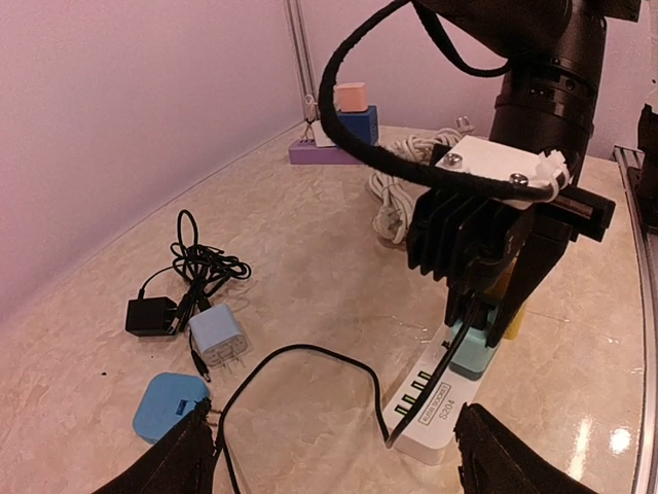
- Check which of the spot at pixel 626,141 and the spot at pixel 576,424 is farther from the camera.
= spot at pixel 626,141
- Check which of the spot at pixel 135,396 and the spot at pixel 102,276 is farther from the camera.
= spot at pixel 102,276
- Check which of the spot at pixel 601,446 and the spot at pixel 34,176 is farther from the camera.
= spot at pixel 34,176
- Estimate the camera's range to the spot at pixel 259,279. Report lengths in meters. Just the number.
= 0.395
